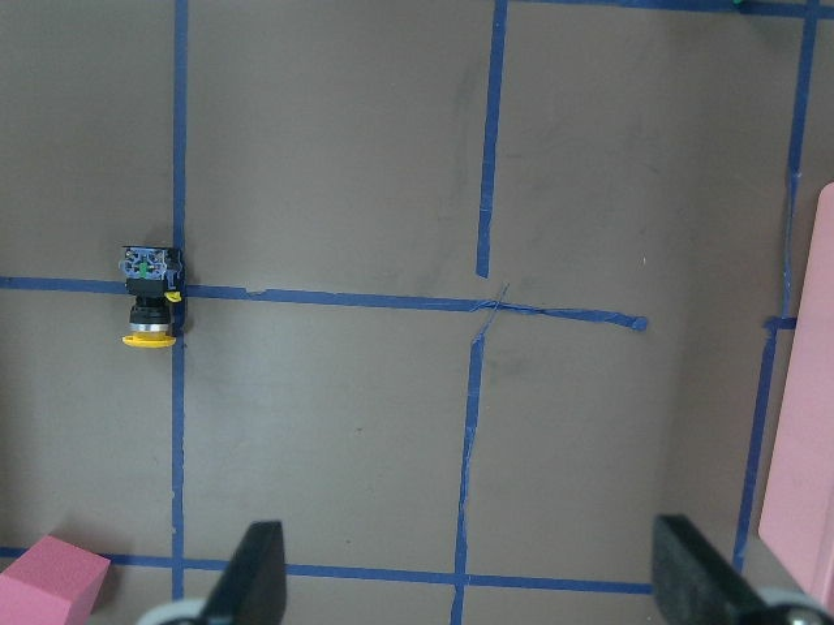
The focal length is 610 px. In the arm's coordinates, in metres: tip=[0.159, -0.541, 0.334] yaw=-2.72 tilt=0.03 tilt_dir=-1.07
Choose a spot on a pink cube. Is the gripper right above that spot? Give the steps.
Pink cube: pixel (50, 586)
Spot straight below the gripper: (439, 355)
Offset right in the picture ≈ -0.304 m
Offset up in the picture ≈ -0.167 m
Picture right, in the arm's axes = (cos(yaw), sin(yaw)) = (cos(-2.72), sin(-2.72)) = (-0.912, -0.409)
Picture up, in the arm's axes = (-sin(yaw), cos(yaw)) = (0.409, -0.912)
Move = offset right · picture right + offset up · picture up = -0.304 · (-0.912, -0.409) + (-0.167) · (0.409, -0.912) = (0.209, 0.277) m
Target = tip + move = (0.159, -0.541) + (0.209, 0.277) = (0.368, -0.264) m
Distance to move = √(0.209² + 0.277²) = 0.347 m
Lined up (within 0.02 m)? 0.347 ≥ 0.02, so no
